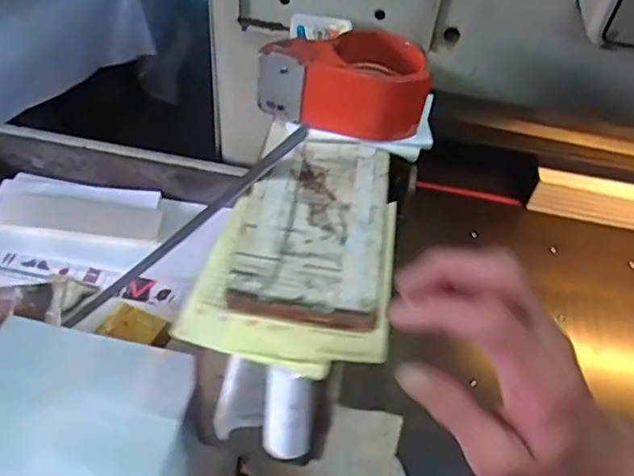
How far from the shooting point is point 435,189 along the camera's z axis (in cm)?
86.0

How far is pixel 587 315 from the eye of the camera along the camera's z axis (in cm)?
91.5

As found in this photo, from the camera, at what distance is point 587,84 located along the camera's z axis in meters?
0.58

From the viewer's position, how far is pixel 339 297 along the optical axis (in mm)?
377

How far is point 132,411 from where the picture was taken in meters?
0.45

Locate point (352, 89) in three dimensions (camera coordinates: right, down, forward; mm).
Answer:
(28, -119, 451)

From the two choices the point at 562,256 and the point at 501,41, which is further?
the point at 562,256

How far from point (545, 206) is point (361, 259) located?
56.7 cm

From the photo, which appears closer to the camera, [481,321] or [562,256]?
[481,321]

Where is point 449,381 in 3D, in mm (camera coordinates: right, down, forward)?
(65, 70, 274)

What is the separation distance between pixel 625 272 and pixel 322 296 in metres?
0.67

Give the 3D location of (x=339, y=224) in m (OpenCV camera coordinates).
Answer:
(0.017, -0.010, 0.418)

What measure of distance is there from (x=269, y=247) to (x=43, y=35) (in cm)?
72.0

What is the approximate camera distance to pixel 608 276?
2.868 ft

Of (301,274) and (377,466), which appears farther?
(377,466)

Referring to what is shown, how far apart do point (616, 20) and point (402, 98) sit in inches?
7.54

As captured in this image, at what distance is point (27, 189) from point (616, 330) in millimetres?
909

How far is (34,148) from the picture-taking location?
79.2 cm

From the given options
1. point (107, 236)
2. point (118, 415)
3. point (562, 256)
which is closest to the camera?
point (118, 415)

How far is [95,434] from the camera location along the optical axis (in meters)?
0.43

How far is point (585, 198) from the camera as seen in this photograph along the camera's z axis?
0.84 meters

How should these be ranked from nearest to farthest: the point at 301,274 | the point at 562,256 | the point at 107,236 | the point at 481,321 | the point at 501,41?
the point at 481,321
the point at 301,274
the point at 501,41
the point at 107,236
the point at 562,256

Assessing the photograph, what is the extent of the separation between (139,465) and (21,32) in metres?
0.74
